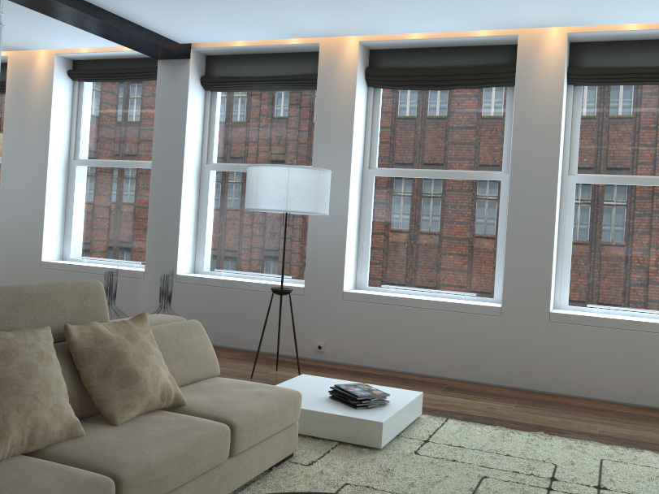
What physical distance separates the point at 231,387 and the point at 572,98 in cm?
411

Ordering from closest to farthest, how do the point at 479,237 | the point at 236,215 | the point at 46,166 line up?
1. the point at 479,237
2. the point at 236,215
3. the point at 46,166

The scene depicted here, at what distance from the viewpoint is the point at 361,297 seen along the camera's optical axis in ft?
21.8

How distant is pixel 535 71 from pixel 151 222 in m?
4.07

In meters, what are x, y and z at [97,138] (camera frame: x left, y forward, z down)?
(2.66, 8.22, -1.25)

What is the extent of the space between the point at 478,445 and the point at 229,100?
15.3 ft

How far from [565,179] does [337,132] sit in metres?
2.08

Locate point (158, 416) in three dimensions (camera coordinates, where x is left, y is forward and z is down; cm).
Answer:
(76, 320, 75)

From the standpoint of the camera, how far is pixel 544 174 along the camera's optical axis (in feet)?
19.8

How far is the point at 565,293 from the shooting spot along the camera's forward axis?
629 cm

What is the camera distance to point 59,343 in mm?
3157

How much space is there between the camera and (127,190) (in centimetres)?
802

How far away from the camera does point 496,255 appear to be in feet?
21.3

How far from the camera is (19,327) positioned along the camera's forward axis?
9.65ft

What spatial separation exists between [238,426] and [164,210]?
14.8ft

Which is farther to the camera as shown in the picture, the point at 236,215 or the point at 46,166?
the point at 46,166

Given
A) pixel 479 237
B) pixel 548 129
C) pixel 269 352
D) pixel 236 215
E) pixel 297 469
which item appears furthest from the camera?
pixel 236 215

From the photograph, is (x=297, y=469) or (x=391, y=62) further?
(x=391, y=62)

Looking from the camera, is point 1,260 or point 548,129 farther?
point 1,260

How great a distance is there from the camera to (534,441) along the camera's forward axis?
14.8ft

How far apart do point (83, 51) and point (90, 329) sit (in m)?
5.52

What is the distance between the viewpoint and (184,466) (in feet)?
9.39

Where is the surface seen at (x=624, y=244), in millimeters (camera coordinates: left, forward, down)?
(-2493, 6113, -25)
